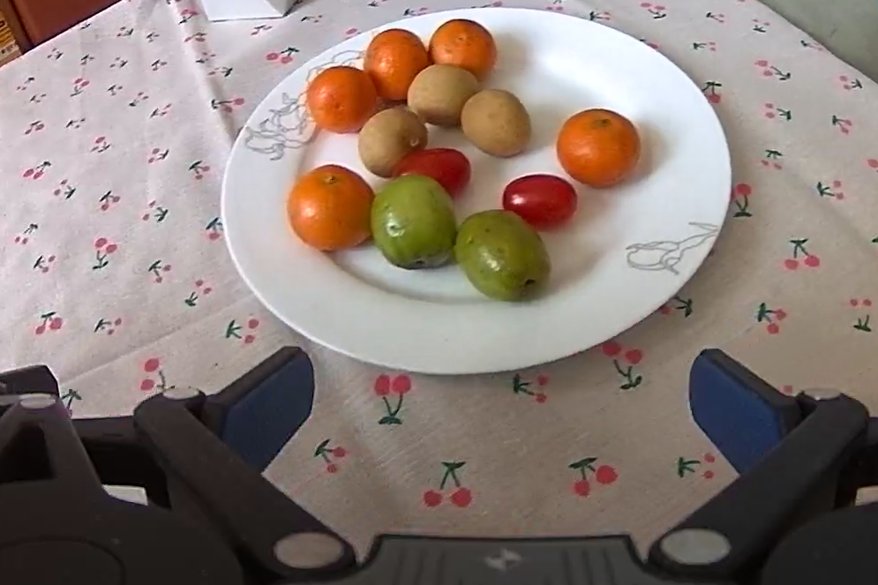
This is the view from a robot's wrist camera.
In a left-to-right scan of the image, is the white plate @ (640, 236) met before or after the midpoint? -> after
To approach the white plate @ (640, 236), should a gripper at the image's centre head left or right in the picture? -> right
